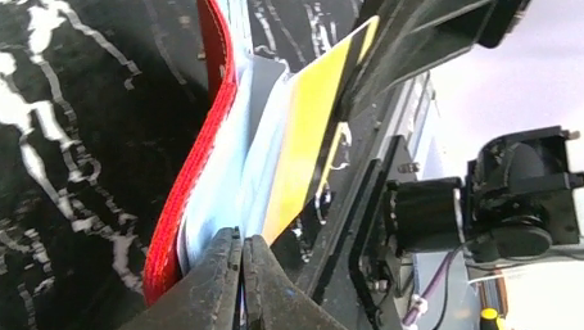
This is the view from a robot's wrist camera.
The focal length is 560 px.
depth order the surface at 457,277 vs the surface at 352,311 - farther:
the surface at 457,277
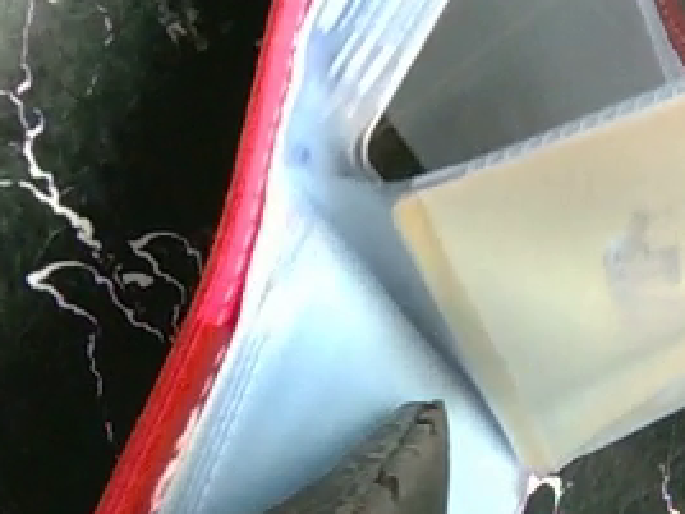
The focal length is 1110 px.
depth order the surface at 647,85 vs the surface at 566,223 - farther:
the surface at 647,85
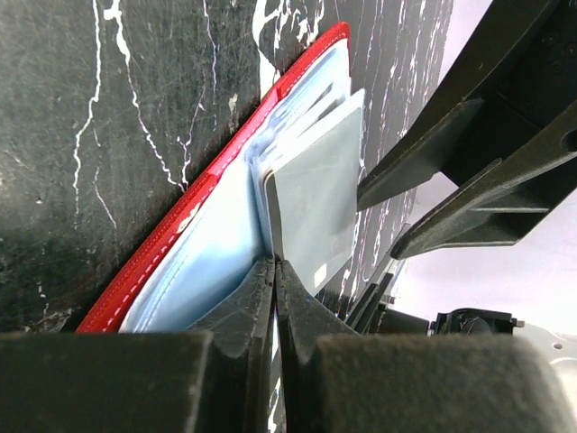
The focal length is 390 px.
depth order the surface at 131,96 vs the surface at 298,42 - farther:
the surface at 298,42
